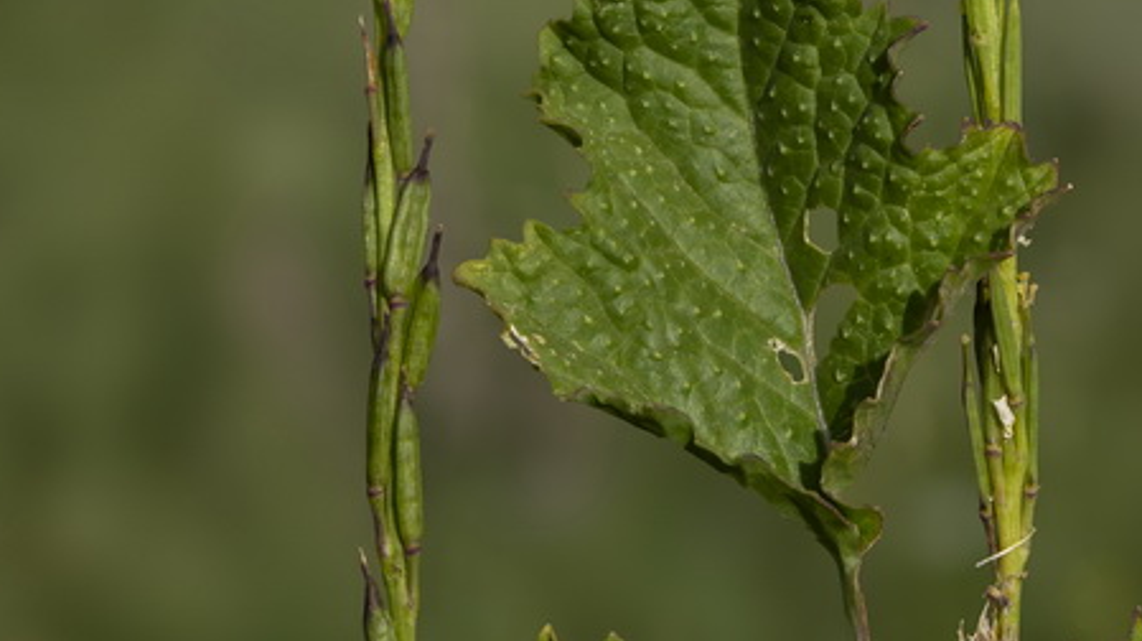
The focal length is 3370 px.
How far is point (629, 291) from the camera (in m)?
0.202
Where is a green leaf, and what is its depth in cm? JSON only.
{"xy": [741, 199], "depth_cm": 20.5}
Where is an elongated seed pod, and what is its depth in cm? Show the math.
Position in the image: (380, 153)
Edges: (362, 29), (377, 270)
Apparent size = √((377 − 362)² + (270 − 29)²) = 241 px
Actual size ≈ 1.4 cm
Distance = focal length × actual size ÷ apparent size = 3370 × 1.4 ÷ 241 = 19.6 cm
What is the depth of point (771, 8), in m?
0.204
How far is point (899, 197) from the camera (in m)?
0.198
